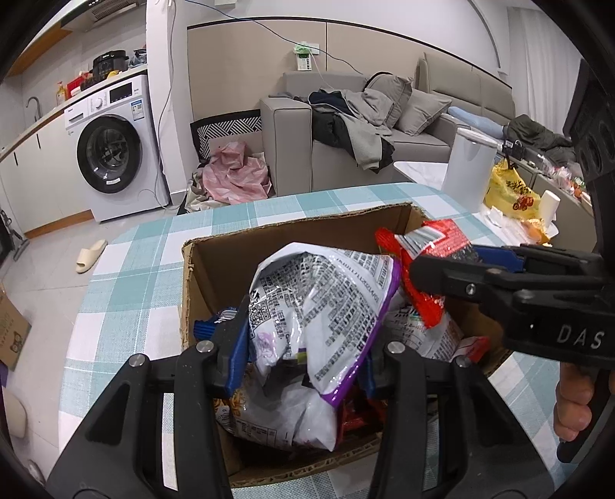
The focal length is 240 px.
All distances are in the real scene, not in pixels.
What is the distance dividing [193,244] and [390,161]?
1.250 meters

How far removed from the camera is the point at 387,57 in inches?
57.70

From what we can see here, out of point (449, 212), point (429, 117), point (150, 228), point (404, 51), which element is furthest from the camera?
point (404, 51)

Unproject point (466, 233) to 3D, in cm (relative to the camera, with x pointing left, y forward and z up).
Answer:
(-28.6, 33.9, 1.1)

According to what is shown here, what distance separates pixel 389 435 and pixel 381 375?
0.026 m

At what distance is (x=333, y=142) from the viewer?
3.567ft

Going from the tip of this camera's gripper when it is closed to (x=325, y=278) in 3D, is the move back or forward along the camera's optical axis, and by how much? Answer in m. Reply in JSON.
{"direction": "back", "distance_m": 0.044}

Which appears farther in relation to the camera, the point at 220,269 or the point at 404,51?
the point at 404,51

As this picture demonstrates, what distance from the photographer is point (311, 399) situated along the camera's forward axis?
85 mm

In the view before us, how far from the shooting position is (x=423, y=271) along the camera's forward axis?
0.111 meters

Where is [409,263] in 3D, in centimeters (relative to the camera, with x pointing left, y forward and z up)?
(-6.0, 12.1, -1.3)

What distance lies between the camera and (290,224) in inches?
6.87

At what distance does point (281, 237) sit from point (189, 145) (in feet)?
5.045

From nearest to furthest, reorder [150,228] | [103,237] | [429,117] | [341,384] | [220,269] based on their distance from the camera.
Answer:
[341,384], [220,269], [150,228], [103,237], [429,117]

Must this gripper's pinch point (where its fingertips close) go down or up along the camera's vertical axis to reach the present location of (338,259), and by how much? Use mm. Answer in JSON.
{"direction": "up", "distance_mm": 27}

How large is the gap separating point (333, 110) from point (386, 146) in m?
0.353

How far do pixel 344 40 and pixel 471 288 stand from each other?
204.8cm

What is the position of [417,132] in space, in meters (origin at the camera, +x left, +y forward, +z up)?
(-0.800, 1.363, 0.745)

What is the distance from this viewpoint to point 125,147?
3.484 ft

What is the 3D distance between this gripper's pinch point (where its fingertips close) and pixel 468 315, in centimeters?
13.7

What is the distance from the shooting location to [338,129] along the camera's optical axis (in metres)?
1.068

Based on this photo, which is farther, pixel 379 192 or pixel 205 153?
pixel 205 153

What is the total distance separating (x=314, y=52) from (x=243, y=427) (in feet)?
6.462

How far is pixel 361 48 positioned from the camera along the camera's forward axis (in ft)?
4.585

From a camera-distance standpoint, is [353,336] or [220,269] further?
[220,269]

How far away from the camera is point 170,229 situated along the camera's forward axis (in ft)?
1.164

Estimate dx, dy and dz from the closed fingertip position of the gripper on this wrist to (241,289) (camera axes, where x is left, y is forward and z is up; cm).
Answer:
(5.1, 6.6, -0.7)
